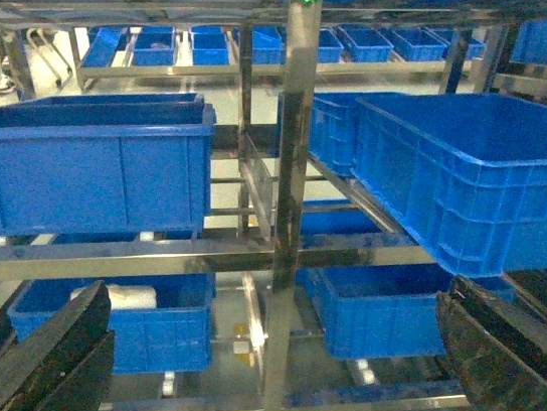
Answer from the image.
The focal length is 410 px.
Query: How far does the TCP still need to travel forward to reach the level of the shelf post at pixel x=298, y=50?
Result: 16.5 inches.
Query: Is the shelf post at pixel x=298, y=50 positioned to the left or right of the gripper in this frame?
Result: Right.
